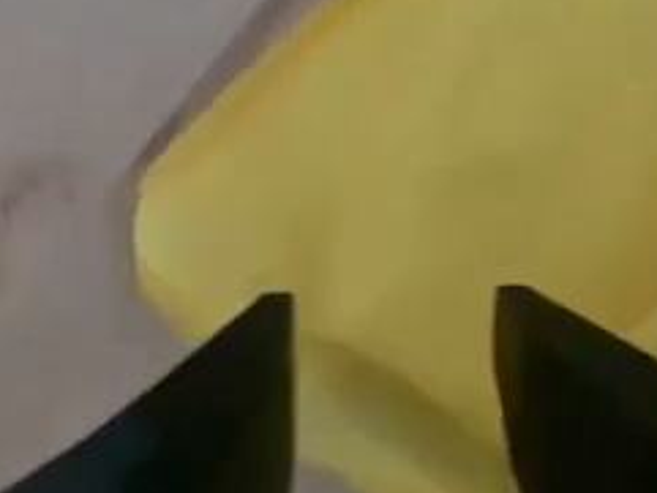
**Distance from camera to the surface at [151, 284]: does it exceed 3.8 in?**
Yep.

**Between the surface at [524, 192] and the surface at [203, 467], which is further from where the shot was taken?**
surface at [524, 192]

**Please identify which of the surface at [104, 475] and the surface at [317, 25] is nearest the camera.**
surface at [104, 475]

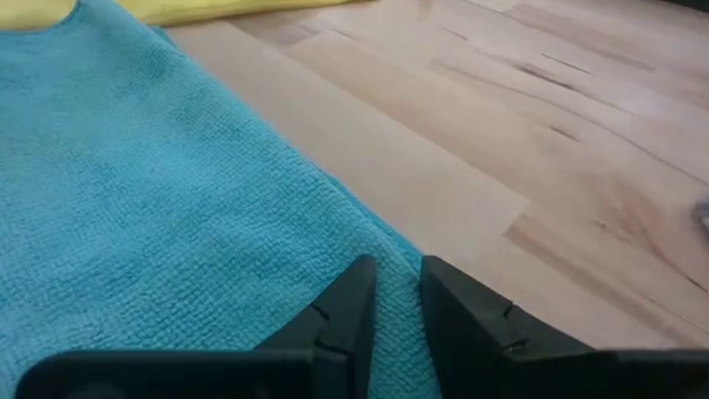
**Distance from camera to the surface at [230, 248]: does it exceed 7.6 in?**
Nope.

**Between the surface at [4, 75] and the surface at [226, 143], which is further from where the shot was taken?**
surface at [4, 75]

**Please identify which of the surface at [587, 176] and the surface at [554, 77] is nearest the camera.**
surface at [587, 176]

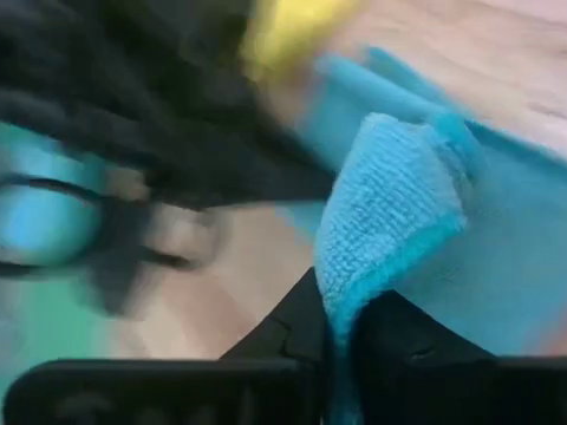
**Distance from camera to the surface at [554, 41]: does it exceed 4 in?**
Yep.

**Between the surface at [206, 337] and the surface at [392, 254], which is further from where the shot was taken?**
surface at [206, 337]

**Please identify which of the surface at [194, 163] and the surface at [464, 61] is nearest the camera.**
surface at [194, 163]

